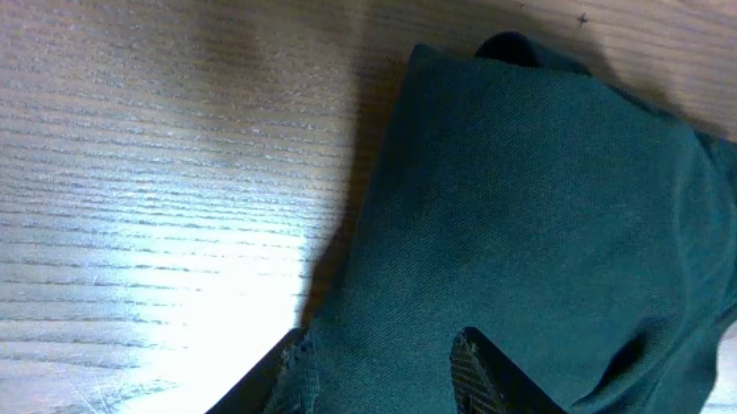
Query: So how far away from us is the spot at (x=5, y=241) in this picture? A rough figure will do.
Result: The camera is 6 in from the spot at (x=5, y=241).
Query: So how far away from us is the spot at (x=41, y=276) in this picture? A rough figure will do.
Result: The camera is 6 in from the spot at (x=41, y=276).
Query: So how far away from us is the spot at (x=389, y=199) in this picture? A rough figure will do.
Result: The camera is 6 in from the spot at (x=389, y=199).
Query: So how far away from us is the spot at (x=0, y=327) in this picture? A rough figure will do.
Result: The camera is 6 in from the spot at (x=0, y=327).
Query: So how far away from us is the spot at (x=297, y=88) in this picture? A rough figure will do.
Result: The camera is 6 in from the spot at (x=297, y=88).
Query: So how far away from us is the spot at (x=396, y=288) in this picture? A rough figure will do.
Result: The camera is 6 in from the spot at (x=396, y=288).
